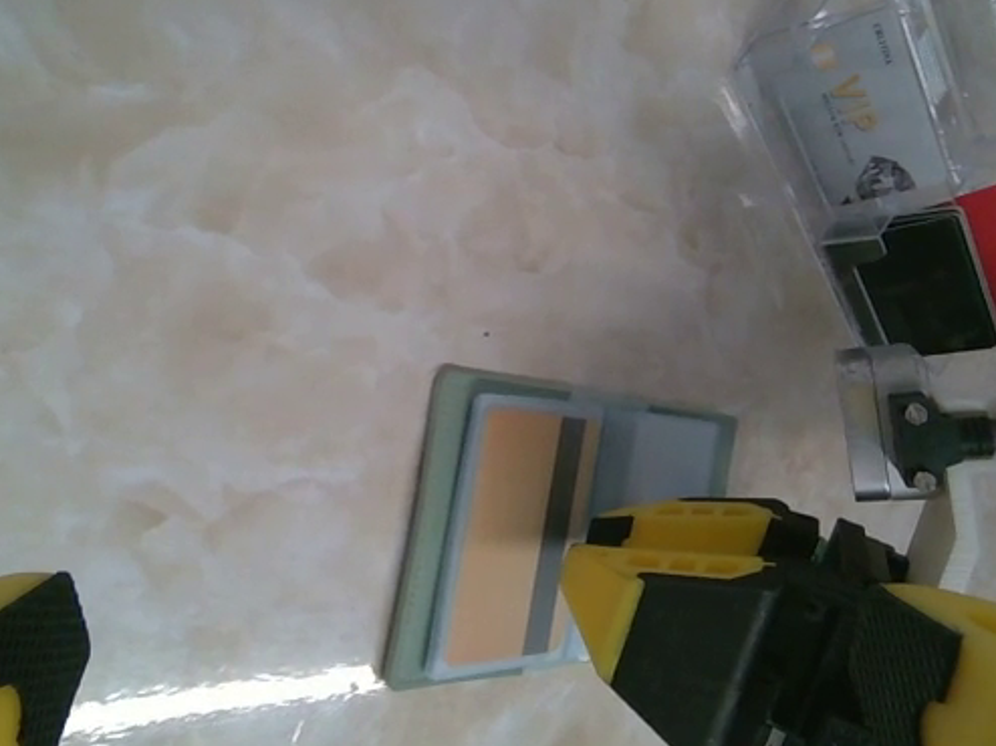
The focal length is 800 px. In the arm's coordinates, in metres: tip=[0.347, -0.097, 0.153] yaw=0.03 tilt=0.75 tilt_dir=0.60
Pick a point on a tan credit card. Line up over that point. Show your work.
Tan credit card: pixel (531, 458)
Spot straight below the gripper: (136, 426)
Offset right in the picture ~ 0.127 m
Offset up in the picture ~ -0.024 m
Picture right, in the arm's axes = (cos(yaw), sin(yaw)) = (cos(0.03), sin(0.03)) = (1.000, 0.030)
Picture up, in the arm's axes = (-sin(yaw), cos(yaw)) = (-0.030, 1.000)
Move = offset right * picture right + offset up * picture up = 0.127 * (1.000, 0.030) + (-0.024) * (-0.030, 1.000) = (0.128, -0.020) m
Goal = tip + move = (0.347, -0.097) + (0.128, -0.020) = (0.475, -0.117) m
Length of the move = sqrt(0.128**2 + (-0.020)**2) = 0.130 m
Lined up to begin with (within 0.02 m)? 0.130 >= 0.02, so no
